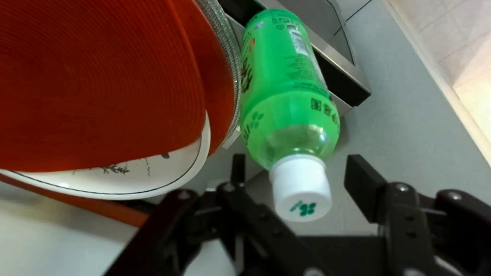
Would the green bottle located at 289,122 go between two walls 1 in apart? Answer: no
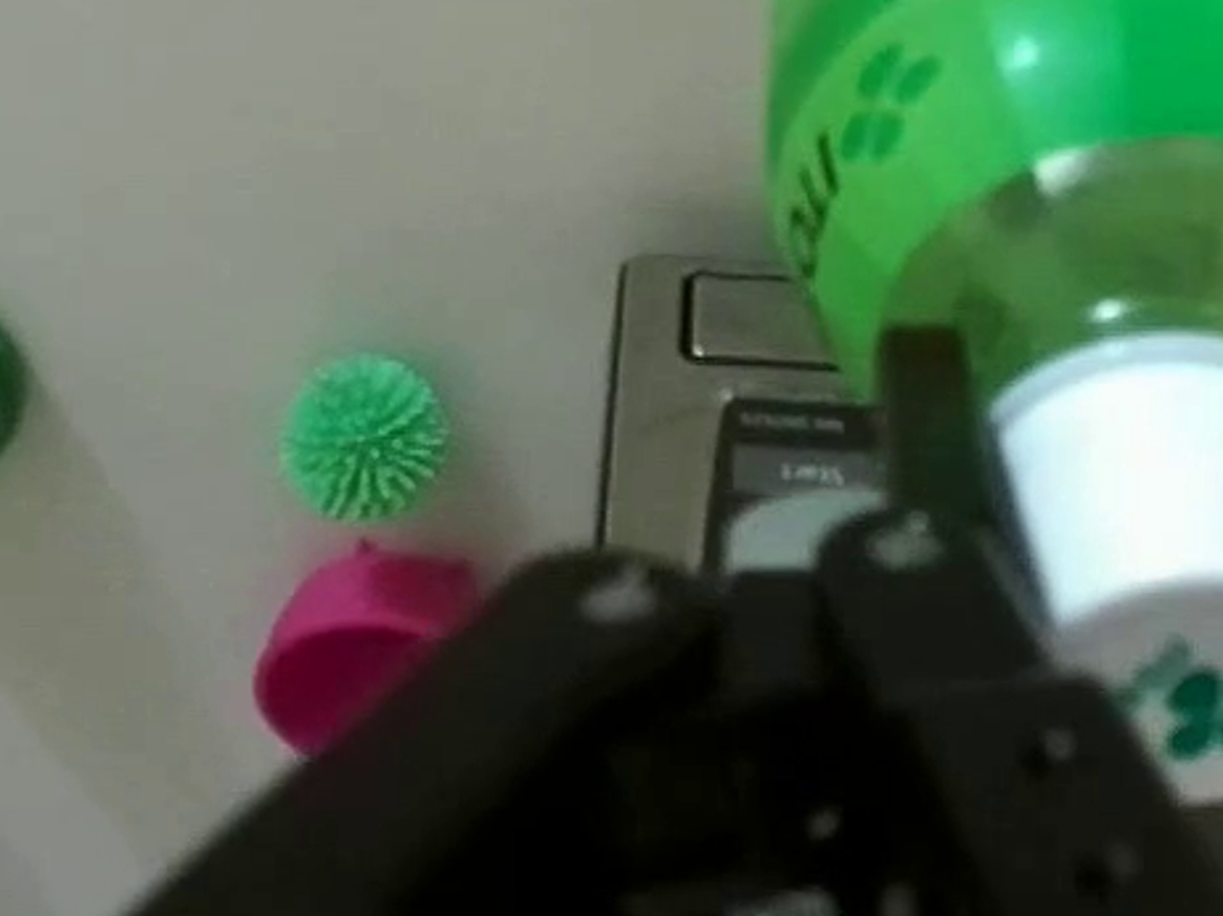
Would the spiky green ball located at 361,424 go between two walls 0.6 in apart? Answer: no
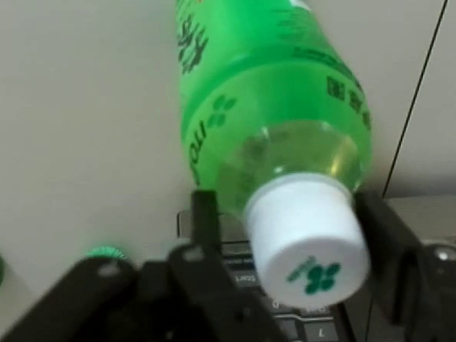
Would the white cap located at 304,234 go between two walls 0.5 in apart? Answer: no
